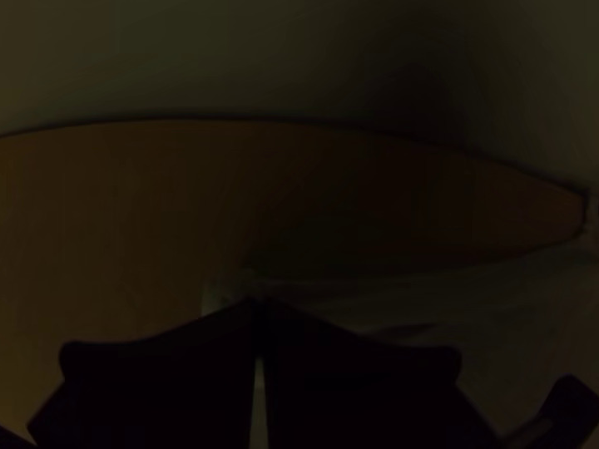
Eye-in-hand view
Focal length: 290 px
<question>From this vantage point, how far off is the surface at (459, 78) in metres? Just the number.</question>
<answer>0.173</answer>
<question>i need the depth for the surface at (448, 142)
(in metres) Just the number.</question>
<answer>0.237</answer>
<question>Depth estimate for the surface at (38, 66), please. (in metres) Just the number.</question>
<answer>0.118</answer>
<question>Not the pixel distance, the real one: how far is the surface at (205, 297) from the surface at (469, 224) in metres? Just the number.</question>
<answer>0.188</answer>
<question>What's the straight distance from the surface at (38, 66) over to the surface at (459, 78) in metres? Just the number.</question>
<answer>0.314</answer>
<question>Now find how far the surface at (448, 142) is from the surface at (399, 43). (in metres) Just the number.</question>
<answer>0.119</answer>
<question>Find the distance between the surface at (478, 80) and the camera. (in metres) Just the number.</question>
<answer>0.172</answer>
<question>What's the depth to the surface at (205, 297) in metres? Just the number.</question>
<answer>0.143</answer>
